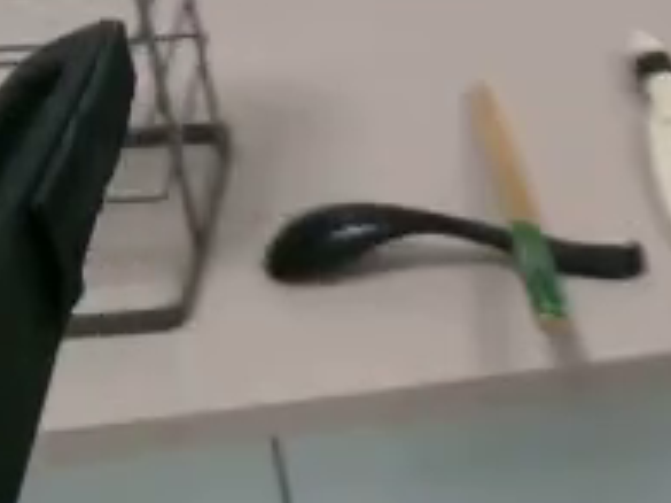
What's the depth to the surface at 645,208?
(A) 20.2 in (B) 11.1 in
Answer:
A
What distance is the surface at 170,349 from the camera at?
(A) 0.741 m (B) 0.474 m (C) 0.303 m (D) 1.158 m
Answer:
B
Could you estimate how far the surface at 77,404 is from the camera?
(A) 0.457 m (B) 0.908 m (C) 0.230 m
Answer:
A
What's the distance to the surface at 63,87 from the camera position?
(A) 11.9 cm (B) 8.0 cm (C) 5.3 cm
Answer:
A
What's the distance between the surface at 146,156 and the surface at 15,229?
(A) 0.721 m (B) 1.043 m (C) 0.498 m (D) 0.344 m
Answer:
C
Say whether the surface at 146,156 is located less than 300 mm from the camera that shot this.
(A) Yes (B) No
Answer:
B
